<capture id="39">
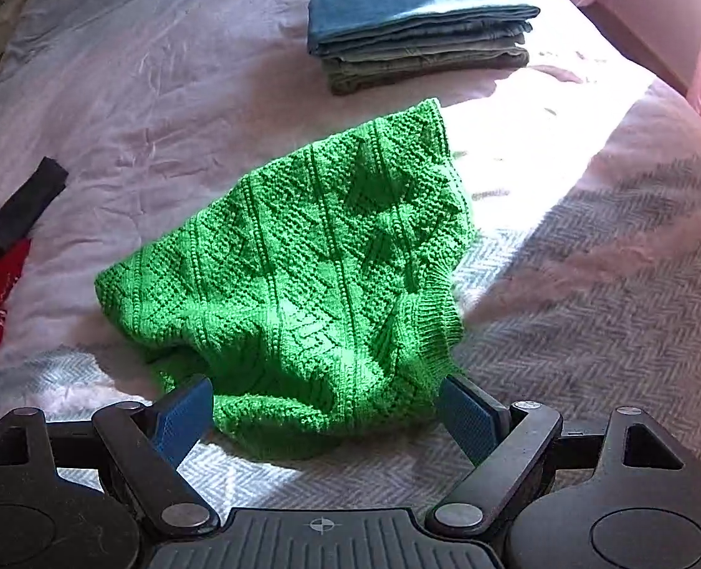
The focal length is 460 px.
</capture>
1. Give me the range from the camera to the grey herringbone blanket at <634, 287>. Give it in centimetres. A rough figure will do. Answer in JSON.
{"result_cm": 38}
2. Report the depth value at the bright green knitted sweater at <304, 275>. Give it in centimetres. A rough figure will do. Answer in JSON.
{"result_cm": 48}
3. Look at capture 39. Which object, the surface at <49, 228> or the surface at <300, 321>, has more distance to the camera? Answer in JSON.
{"result": "surface at <49, 228>"}
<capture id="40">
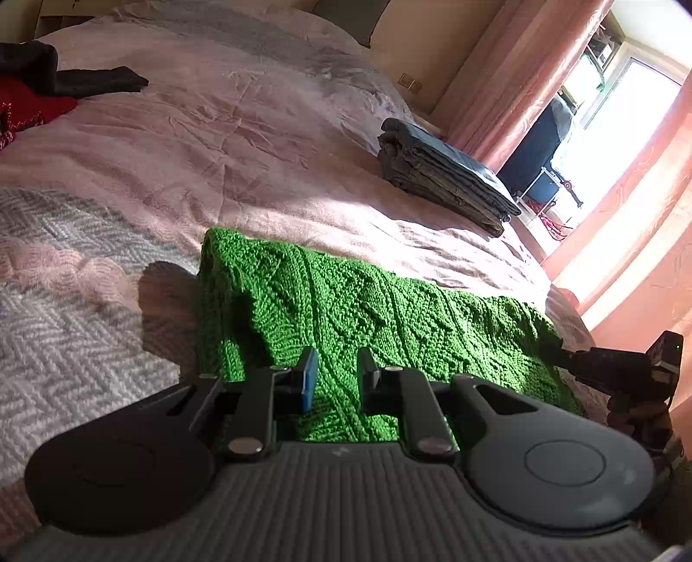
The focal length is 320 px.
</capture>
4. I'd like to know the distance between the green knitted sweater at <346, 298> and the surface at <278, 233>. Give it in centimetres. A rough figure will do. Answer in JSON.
{"result_cm": 12}
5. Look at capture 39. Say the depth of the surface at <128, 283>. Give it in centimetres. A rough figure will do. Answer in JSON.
{"result_cm": 47}
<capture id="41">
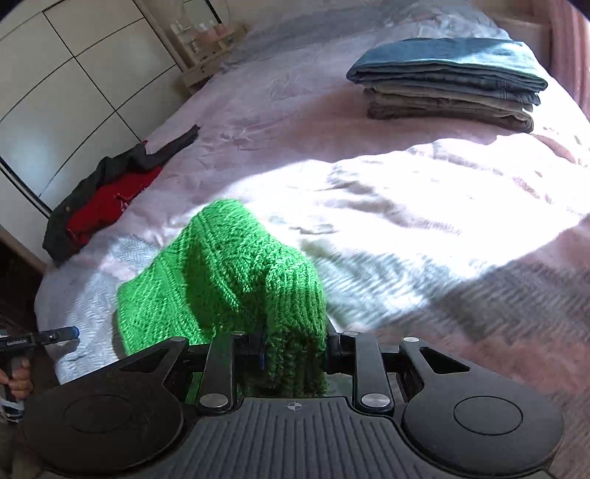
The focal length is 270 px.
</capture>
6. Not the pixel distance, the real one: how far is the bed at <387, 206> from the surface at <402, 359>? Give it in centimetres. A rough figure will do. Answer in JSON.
{"result_cm": 24}
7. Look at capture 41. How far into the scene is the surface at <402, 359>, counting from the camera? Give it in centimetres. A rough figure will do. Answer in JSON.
{"result_cm": 8}
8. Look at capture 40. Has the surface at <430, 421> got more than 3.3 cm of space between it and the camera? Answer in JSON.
{"result": true}
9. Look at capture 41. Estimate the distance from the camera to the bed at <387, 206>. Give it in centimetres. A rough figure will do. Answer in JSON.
{"result_cm": 29}
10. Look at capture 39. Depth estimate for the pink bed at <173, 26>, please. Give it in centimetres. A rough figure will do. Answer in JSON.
{"result_cm": 87}
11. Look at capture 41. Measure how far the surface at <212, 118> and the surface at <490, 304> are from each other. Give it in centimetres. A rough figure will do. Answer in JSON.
{"result_cm": 84}
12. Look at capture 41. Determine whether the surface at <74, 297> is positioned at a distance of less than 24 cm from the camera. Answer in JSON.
{"result": false}
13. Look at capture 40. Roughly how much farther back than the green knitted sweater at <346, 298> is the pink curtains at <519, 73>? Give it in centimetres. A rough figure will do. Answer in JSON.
{"result_cm": 104}
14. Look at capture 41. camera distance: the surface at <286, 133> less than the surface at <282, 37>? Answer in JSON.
{"result": true}
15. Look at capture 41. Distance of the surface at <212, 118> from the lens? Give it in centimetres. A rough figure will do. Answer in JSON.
{"result_cm": 75}
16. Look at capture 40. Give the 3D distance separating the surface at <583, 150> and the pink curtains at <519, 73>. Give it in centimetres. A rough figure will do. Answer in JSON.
{"result_cm": 71}
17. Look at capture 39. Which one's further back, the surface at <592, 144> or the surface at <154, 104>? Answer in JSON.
{"result": "surface at <154, 104>"}
